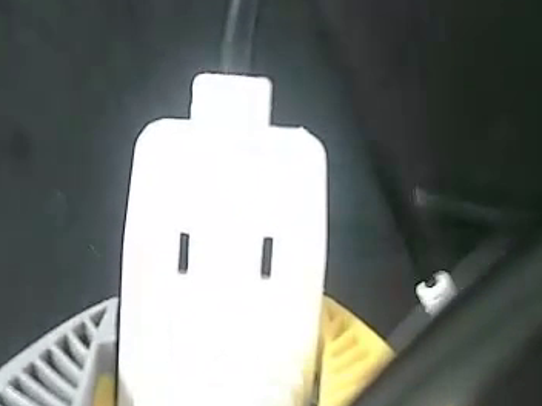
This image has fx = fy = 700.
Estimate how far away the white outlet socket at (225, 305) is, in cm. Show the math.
True size ≈ 3.3 cm
Edge pixels: (120, 297), (321, 313)
Size in pixels = √((321 − 120)² + (313 − 297)²) = 202 px
Distance from the camera = focal length × true size / size in pixels = 700 × 3.3 / 202 = 11.4 cm
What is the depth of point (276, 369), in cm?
11.0
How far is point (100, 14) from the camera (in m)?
0.27
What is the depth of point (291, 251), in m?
0.11
